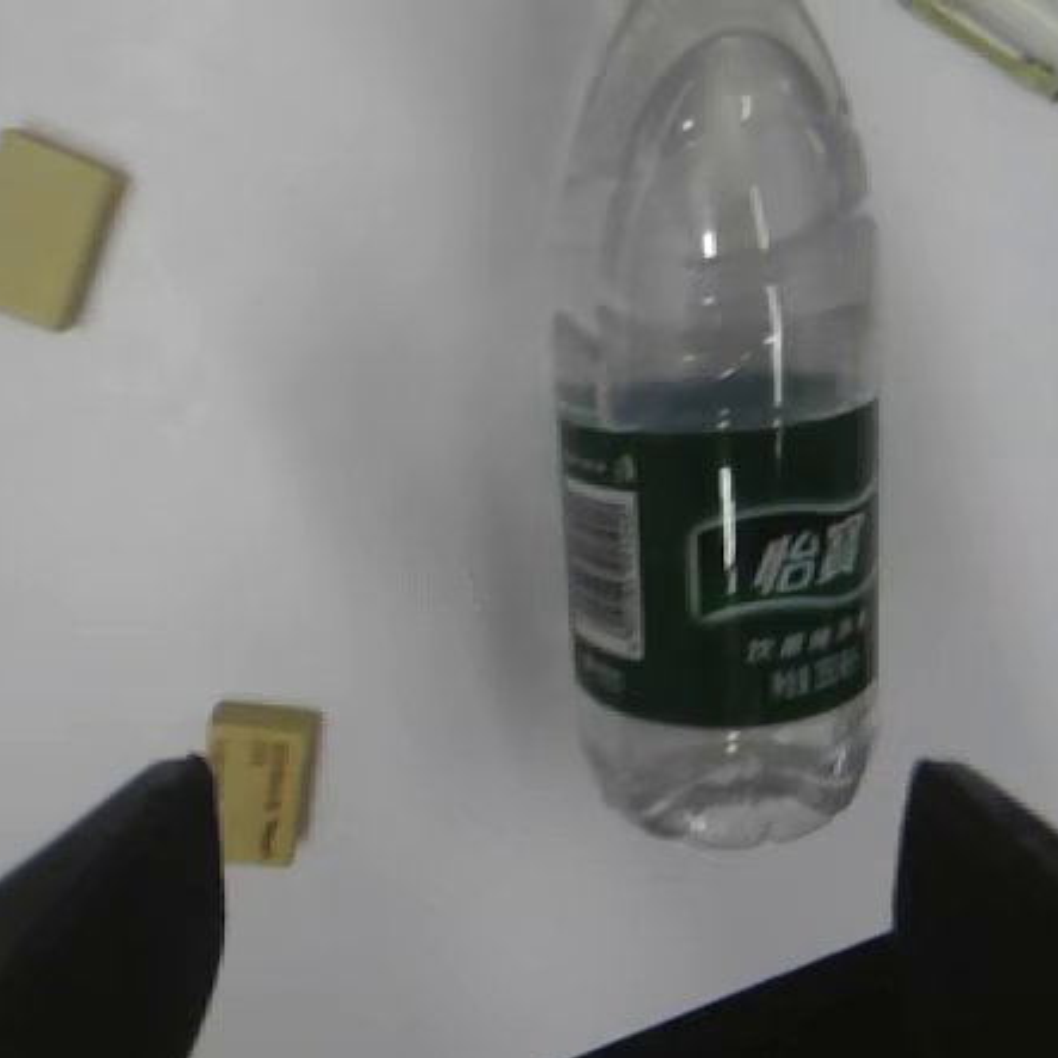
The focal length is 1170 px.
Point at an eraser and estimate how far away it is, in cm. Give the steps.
Position in the image: (48, 201)
Endpoints: (10, 315), (66, 150)
Size in the image = √((66 - 10)² + (315 - 150)²) = 174 px
True size ≈ 3.2 cm
Distance = focal length × true size / size in the image = 1170 × 3.2 / 174 = 21.5 cm
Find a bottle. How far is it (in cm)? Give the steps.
Position in the image: (717, 388)
Endpoints: (562, 423), (877, 423)
Size in the image = 877 - 562 = 315 px
True size ≈ 5.5 cm
Distance = focal length × true size / size in the image = 1170 × 5.5 / 315 = 20.4 cm
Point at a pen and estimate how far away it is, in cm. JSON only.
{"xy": [1037, 41], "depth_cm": 23.3}
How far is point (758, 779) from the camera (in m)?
0.21
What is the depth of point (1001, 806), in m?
0.10
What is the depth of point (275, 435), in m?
0.24
